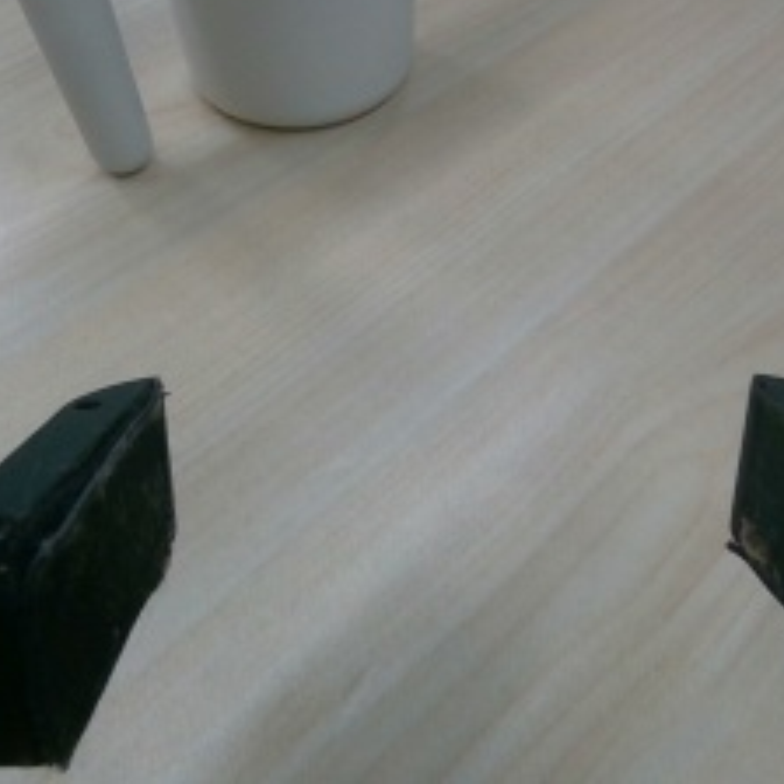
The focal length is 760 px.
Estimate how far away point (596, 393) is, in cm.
17.1
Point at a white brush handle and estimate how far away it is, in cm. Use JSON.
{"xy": [75, 50], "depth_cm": 18.0}
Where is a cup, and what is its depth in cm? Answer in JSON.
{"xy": [292, 22], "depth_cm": 20.2}
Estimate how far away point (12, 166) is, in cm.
22.0
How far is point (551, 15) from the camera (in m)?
0.267
